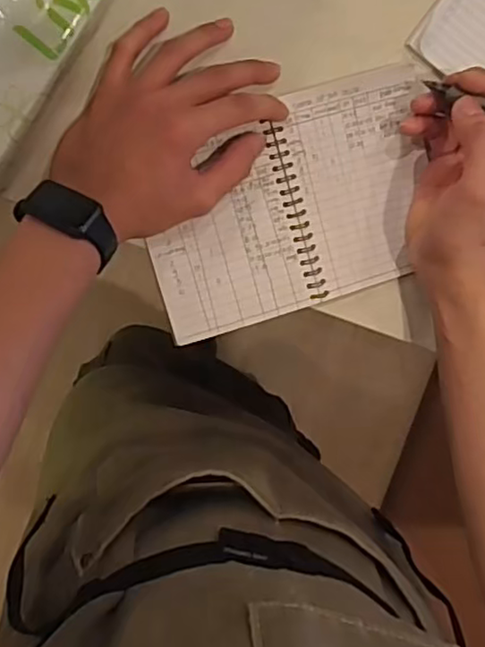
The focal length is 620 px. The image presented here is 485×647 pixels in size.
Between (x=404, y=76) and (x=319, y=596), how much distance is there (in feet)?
1.074

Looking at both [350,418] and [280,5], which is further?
[350,418]

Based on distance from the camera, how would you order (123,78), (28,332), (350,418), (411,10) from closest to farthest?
(28,332), (123,78), (411,10), (350,418)

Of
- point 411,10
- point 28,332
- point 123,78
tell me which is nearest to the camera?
point 28,332

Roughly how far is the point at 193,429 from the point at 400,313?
226 millimetres

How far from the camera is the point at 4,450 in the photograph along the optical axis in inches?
12.60

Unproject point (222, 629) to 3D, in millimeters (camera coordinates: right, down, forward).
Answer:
(-10, 142, 310)

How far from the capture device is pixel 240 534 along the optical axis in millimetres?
406

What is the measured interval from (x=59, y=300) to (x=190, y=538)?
176 mm

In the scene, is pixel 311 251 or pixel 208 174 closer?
pixel 208 174

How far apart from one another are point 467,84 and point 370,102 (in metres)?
0.067

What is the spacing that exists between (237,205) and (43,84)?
0.146m

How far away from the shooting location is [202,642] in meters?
0.300

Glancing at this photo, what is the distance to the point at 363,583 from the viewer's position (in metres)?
0.416

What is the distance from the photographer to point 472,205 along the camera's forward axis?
1.202ft

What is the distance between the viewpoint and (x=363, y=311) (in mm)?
459

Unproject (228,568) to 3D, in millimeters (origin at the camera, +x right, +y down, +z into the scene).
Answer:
(-8, 137, 370)

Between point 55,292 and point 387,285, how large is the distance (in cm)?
23.9

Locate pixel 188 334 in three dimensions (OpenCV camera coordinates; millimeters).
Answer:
(-38, 6, 434)

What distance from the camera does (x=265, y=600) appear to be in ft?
1.094

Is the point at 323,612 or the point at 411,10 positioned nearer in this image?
the point at 323,612

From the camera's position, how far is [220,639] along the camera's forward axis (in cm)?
30.2

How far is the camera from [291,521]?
42.7cm
